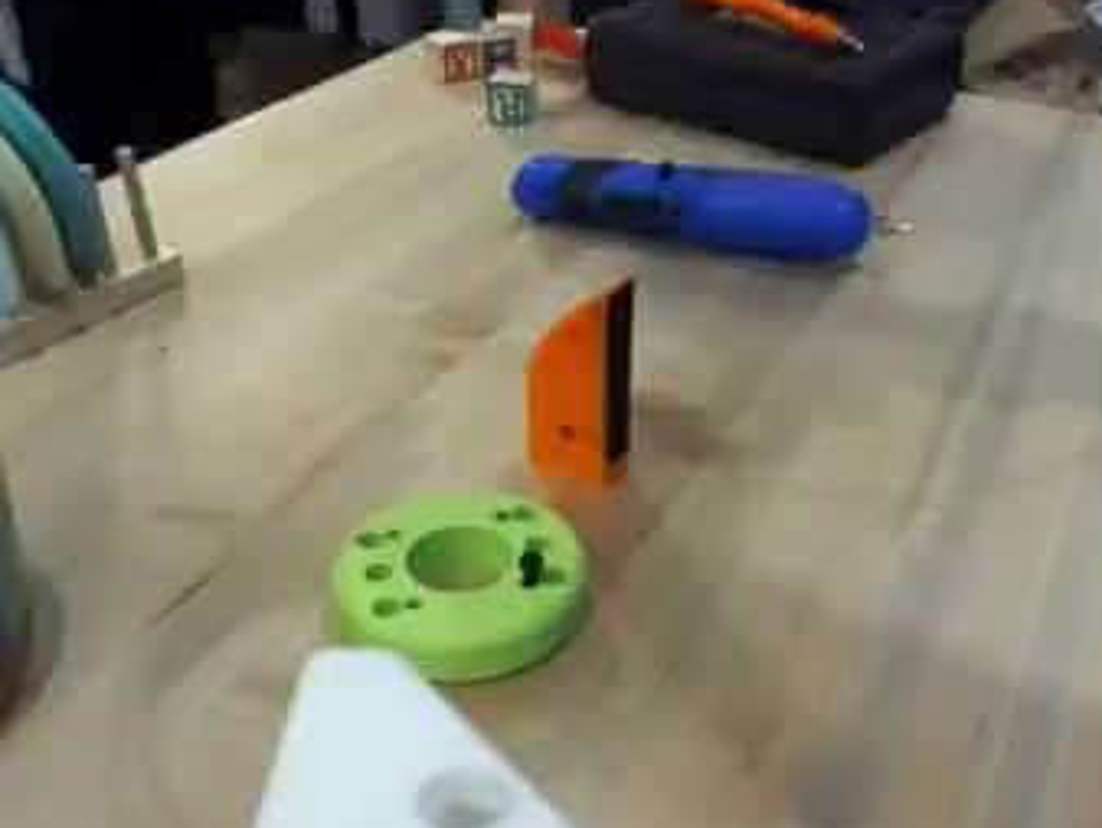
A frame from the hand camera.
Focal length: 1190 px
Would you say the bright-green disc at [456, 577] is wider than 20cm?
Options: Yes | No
No

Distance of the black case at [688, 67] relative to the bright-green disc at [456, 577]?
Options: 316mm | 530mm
530mm

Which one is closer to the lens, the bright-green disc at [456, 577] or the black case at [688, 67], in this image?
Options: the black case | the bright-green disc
the bright-green disc

